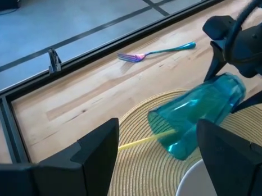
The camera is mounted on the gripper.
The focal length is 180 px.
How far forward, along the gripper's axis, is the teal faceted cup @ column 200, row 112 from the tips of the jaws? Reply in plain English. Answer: Looking down the gripper's axis, the fingertips are behind the teal faceted cup @ column 200, row 112 by 15.7 centimeters.
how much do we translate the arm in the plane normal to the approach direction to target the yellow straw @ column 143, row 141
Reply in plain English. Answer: Aligning the claw with the yellow straw @ column 143, row 141 in the end effector's frame takes 1.2 centimeters to the left and 13.4 centimeters down.
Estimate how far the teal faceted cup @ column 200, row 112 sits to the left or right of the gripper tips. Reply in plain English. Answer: The left-right offset of the teal faceted cup @ column 200, row 112 with respect to the end effector is 7.4 centimeters to the right.
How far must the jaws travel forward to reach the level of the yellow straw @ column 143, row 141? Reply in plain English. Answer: Counting only the direction the gripper points, the yellow straw @ column 143, row 141 is ahead of the jaw tips by 18.7 centimeters.
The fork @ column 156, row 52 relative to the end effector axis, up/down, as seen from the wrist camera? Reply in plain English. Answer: From the hand camera's perspective, the fork @ column 156, row 52 is offset from the gripper centerline by 0.3 centimeters up.
